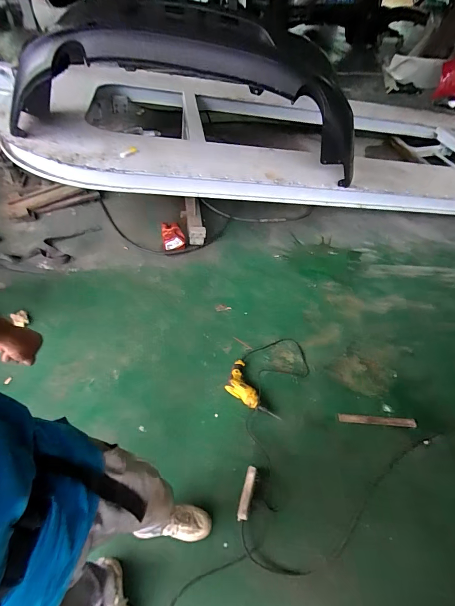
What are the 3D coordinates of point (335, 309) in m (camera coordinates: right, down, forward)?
(0.635, 0.039, 1.911)

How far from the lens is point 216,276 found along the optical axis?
6.901 feet

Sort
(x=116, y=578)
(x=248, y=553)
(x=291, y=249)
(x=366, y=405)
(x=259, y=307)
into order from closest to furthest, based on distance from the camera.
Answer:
(x=116, y=578) < (x=248, y=553) < (x=366, y=405) < (x=259, y=307) < (x=291, y=249)

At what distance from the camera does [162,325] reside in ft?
5.885

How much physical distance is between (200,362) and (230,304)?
41.4 cm

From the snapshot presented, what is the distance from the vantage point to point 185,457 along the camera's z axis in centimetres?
131.7

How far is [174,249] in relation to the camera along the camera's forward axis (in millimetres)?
2260

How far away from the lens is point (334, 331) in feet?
6.078

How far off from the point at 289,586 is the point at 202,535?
321 mm

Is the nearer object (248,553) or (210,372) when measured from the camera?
(248,553)

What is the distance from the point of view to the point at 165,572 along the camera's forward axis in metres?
1.058

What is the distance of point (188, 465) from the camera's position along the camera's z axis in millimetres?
1296

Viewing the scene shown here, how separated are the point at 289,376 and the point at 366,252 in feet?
3.782

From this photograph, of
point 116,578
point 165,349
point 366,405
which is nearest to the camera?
point 116,578

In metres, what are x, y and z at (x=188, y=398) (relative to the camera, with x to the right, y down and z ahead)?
(-0.181, 0.441, 1.499)

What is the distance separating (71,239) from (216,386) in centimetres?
169.2

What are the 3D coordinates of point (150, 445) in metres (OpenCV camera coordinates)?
(-0.318, 0.592, 1.342)

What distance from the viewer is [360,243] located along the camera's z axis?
2285 millimetres

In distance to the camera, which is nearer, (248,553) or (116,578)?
(116,578)

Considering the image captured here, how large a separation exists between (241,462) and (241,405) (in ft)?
0.795

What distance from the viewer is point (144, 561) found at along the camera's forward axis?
1063mm

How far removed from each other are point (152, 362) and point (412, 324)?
144.6 cm

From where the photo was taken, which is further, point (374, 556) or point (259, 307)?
point (259, 307)
